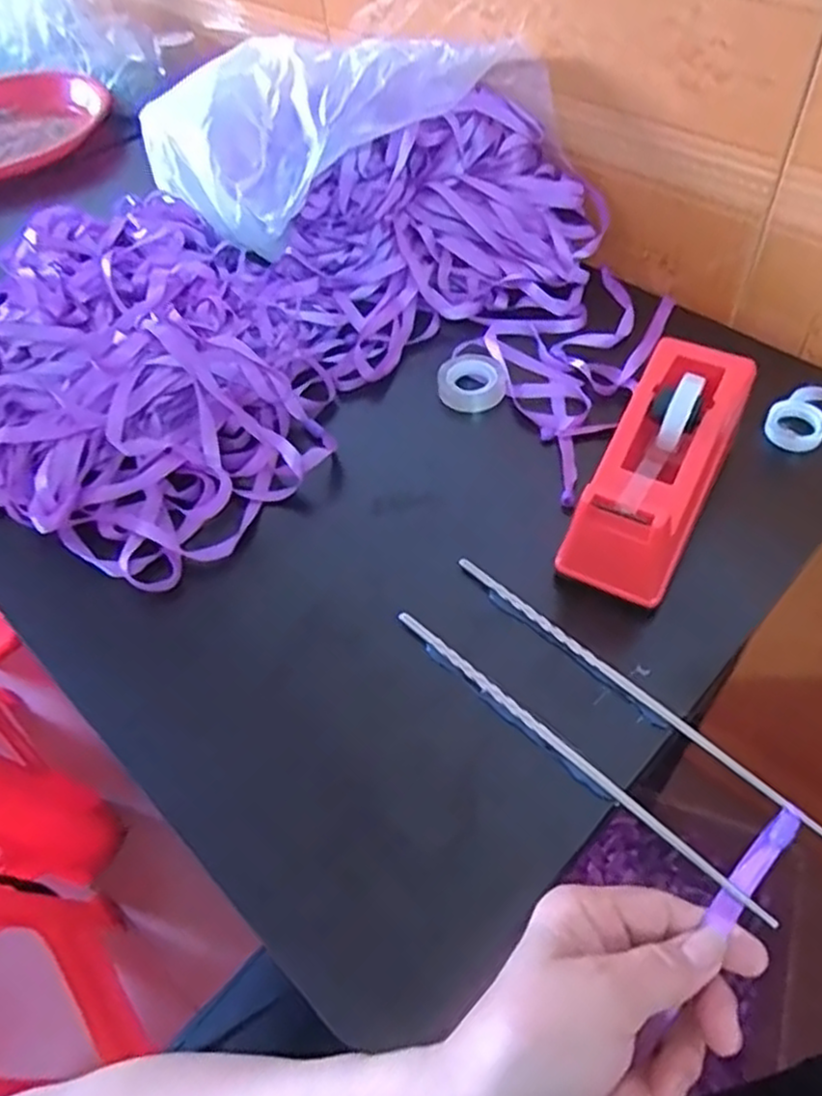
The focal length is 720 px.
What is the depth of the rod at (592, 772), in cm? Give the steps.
Edges: (398, 619), (778, 928)
Actual size ~ 23.6 cm
Apparent size = sqrt((778 - 398)**2 + (928 - 619)**2) = 490 px
Depth = focal length * actual size / apparent size = 720 * 23.6 / 490 = 34.7 cm
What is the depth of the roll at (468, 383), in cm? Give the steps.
Edges: (436, 383), (507, 383)
Actual size ~ 5.0 cm
Apparent size = 507 - 436 = 71 px
Depth = focal length * actual size / apparent size = 720 * 5.0 / 71 = 50.7 cm
